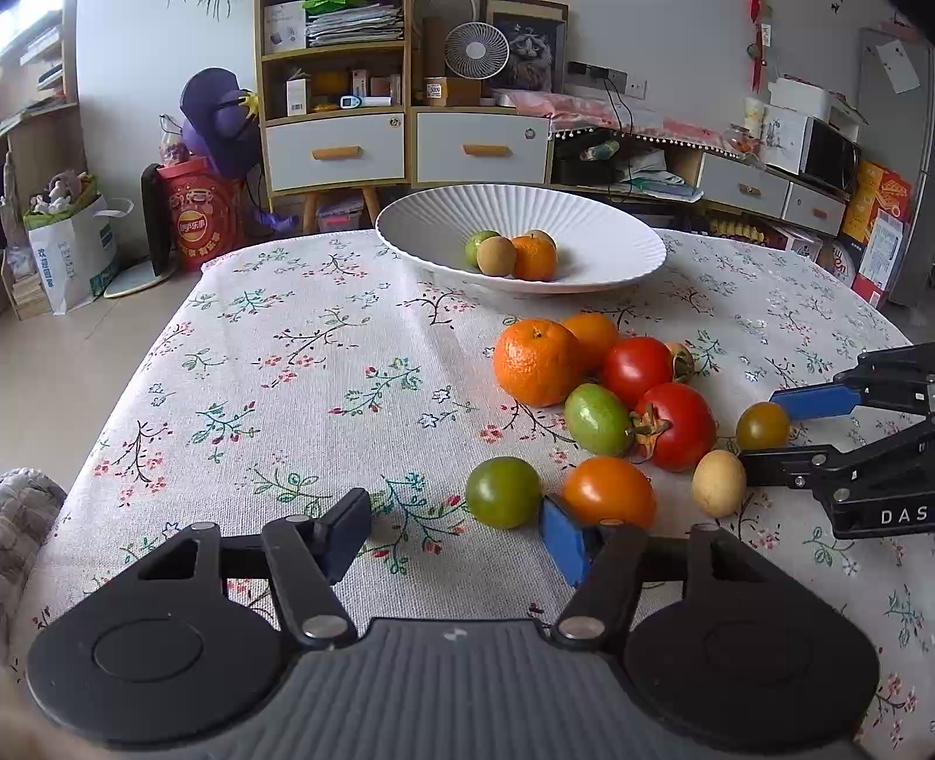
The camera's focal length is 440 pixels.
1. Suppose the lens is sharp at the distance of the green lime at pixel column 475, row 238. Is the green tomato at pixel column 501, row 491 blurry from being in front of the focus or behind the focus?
in front of the focus
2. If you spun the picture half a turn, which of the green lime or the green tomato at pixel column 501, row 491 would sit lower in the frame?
the green lime
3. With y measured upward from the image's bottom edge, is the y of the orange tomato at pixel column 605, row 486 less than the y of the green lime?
yes
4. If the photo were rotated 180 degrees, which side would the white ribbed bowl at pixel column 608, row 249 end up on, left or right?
left
